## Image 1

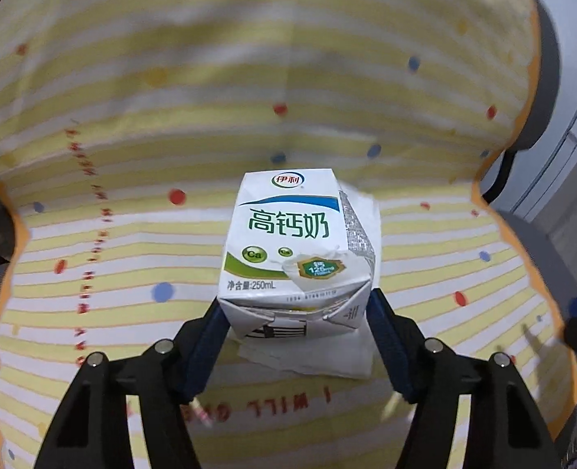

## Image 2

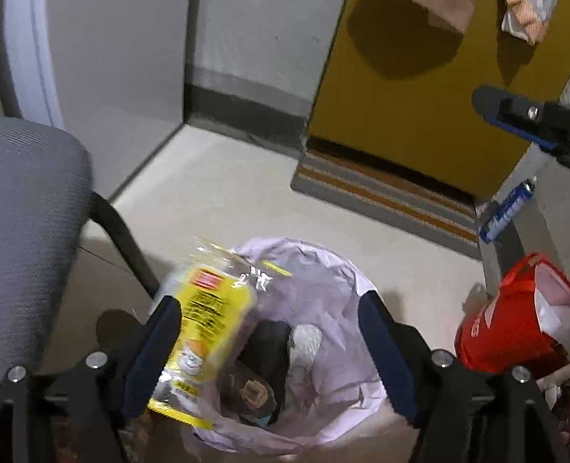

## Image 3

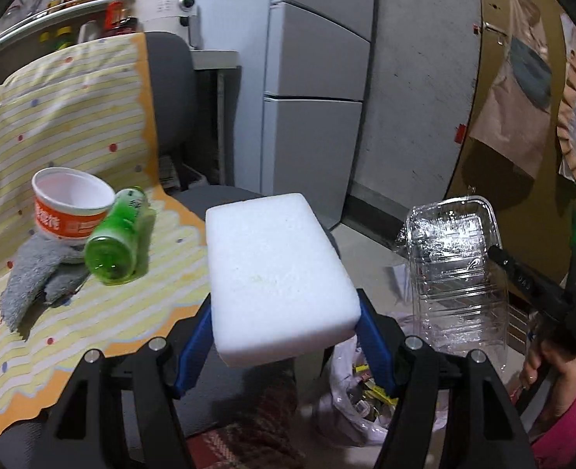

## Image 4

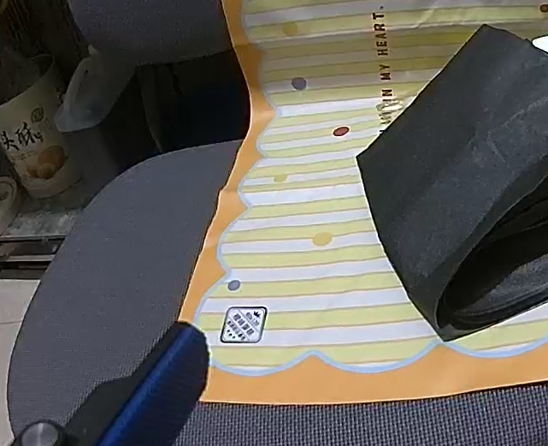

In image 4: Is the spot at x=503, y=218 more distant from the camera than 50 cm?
no

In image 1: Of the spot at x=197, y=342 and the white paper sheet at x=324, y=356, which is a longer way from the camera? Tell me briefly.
That's the white paper sheet at x=324, y=356.

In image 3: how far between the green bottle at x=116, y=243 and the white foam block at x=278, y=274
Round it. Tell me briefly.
~21 cm

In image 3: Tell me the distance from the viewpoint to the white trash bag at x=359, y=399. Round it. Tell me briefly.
Depth: 33 cm.

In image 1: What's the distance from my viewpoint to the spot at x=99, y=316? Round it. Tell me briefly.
The spot at x=99, y=316 sits about 13 cm away.

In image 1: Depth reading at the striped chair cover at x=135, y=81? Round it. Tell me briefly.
Approximately 11 cm.

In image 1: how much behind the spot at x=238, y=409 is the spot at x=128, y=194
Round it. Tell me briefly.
About 8 cm further away.

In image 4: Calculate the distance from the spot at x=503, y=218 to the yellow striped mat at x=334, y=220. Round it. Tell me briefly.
Estimated: 15 cm.

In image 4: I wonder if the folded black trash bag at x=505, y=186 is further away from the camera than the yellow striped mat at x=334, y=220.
no

